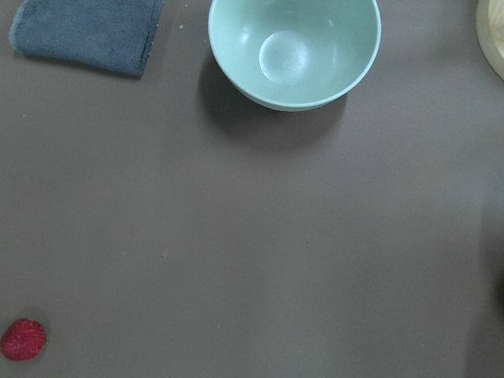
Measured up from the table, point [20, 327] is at 2.1 cm.
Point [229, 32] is 3.1 cm above the table.
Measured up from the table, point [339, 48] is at 2.0 cm.
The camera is 32.2 cm above the table.
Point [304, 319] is 0.0 cm above the table.
